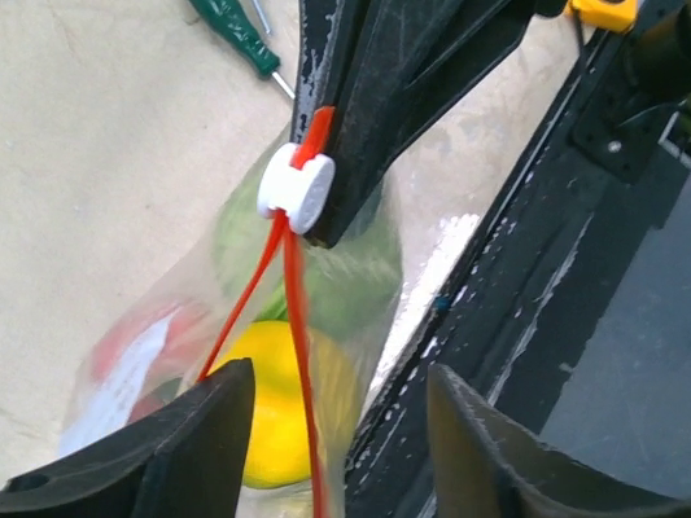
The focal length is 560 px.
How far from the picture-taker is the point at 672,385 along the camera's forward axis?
443 mm

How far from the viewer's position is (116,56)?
1.272ft

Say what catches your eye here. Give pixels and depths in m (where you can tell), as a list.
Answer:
- green-handled screwdriver (226, 18): 0.385 m
- round yellow-orange citrus (271, 413): 0.219 m
- crinkly clear plastic zip-top bag (161, 342)
- round light-green cabbage (355, 271)

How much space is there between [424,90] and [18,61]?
34.8cm

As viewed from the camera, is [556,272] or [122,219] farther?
[556,272]

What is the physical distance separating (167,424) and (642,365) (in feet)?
1.445

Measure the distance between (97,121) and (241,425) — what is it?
0.317 metres

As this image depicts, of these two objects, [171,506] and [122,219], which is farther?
[122,219]

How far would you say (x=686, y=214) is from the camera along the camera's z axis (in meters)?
0.464

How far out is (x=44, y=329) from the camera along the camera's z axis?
0.359m

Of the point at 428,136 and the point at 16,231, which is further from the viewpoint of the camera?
the point at 428,136

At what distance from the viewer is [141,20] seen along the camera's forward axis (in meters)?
0.394

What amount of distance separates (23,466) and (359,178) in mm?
340

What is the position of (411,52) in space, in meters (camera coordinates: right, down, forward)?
(0.012, -0.037, 0.101)

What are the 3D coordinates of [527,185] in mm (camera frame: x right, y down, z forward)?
(144, -58, 439)

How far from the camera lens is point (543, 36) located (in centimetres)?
46.3

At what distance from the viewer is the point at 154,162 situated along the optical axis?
38.5 cm

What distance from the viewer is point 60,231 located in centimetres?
36.8
